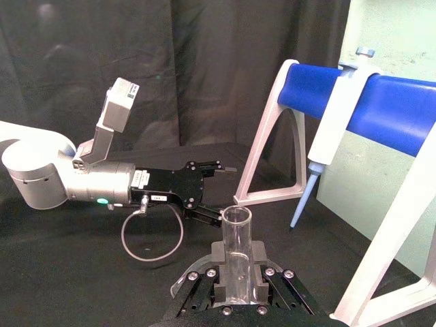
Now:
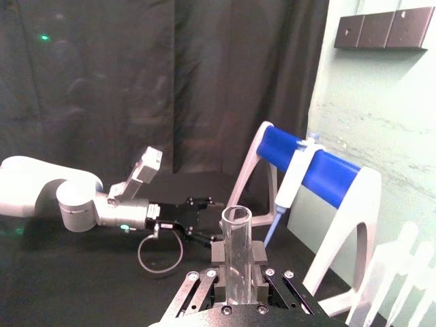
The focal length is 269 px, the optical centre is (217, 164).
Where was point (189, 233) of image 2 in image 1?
[189, 206]
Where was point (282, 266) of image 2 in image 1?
[317, 249]
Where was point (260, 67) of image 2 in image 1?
[277, 10]
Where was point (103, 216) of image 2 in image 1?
[71, 187]
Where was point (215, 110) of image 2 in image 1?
[225, 68]
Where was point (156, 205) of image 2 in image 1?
[144, 171]
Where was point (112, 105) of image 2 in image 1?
[101, 64]
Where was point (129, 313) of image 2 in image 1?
[108, 316]
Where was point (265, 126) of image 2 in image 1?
[287, 65]
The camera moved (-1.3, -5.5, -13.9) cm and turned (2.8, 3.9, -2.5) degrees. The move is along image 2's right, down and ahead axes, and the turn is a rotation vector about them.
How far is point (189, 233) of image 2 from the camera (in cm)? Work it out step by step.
In image 1: (189, 206)
Lens distortion: small
With the camera's turn undone = (189, 206) rotated by (-2.8, -3.9, 2.5) degrees = (168, 218)
Shift in x = 168 − 189 = -21 px
Pixels from centre = 168 − 217 = -49 px
Depth = (focal length × move right − pixels from centre × move ahead) / shift = (269 × (-1.3) − (-49) × (-13.9)) / (-21) = (-349.7 − 681.1) / (-21) = -1030.8 / (-21) = 49.1 cm
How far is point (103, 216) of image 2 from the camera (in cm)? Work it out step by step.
In image 1: (71, 187)
Lens distortion: small
With the camera's turn undone = (71, 187) rotated by (-2.8, -3.9, 2.5) degrees = (44, 194)
Shift in x = 44 − 103 = -59 px
Pixels from centre = 44 − 217 = -173 px
Depth = (focal length × move right − pixels from centre × move ahead) / shift = (269 × (-1.3) − (-173) × (-13.9)) / (-59) = (-349.7 − 2404.7) / (-59) = -2754.4 / (-59) = 46.7 cm
